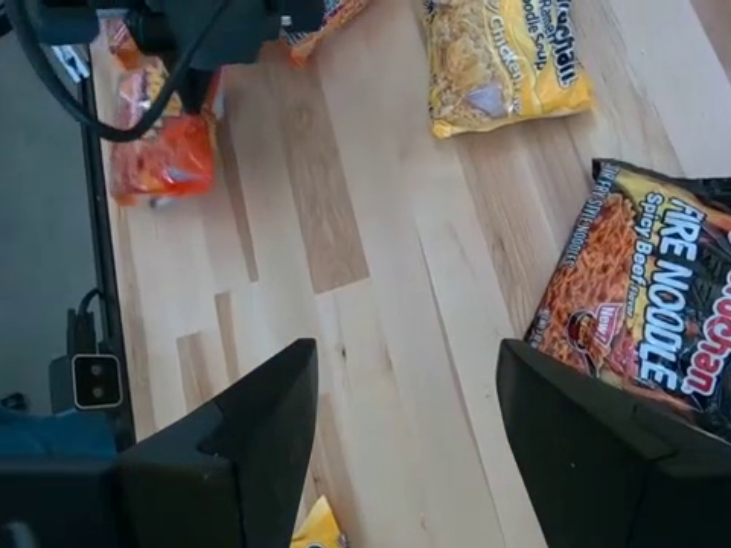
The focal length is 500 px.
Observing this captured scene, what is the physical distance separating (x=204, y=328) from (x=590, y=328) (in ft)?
0.96

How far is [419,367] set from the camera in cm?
34.7

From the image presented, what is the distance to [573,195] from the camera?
0.34 metres

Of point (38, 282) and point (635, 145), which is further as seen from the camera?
point (38, 282)

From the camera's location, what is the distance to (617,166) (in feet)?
1.01

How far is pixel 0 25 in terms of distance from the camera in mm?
548

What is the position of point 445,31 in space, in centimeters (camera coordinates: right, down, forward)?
(5.6, -17.1, 34.5)

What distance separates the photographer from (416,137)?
1.242 ft

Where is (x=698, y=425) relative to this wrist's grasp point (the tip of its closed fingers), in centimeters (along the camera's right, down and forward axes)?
(15.9, 5.8, 13.9)

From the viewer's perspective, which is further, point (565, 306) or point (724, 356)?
point (565, 306)

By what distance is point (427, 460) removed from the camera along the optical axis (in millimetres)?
334

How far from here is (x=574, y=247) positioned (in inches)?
12.10

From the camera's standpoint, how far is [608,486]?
0.223 feet

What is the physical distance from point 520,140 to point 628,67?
0.282 ft

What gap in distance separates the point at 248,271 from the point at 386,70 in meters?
0.20

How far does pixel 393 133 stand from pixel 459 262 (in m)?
0.12

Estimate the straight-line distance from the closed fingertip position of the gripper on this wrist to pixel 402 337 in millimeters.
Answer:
248

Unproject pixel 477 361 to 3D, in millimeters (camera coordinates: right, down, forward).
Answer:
(76, 60, 335)

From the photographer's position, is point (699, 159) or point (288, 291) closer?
point (699, 159)

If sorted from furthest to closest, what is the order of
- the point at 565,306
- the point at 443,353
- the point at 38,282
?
the point at 38,282
the point at 443,353
the point at 565,306

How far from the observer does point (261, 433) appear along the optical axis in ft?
0.23

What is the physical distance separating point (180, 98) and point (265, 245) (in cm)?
12.9

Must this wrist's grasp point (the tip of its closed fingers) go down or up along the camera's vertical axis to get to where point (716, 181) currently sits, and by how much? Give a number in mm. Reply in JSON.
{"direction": "up", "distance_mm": 72}

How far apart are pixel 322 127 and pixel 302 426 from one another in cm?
34.8

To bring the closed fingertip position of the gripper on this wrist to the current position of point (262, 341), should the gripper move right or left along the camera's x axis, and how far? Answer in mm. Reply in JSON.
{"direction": "left", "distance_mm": 92}

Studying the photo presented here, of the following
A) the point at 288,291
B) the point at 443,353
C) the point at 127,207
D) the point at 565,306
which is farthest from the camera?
the point at 127,207

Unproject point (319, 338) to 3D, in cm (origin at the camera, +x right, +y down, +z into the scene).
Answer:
(-3.6, 4.9, 37.5)
